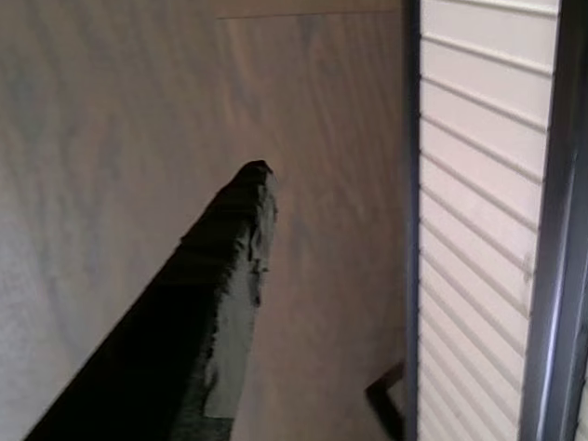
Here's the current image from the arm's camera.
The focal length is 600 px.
Q1. Estimate how far from the lens the spot at pixel (x=537, y=15) is. Answer in meters. Round it.
A1. roughly 0.20 metres

Q2. Tell me the distance from the camera to the spot at pixel (x=547, y=153). Answer in meters. Round it.
A2. roughly 0.19 metres

Q3. Does the spot at pixel (x=450, y=62) sit beyond the 0.47 metres mark from the camera?
A3. no

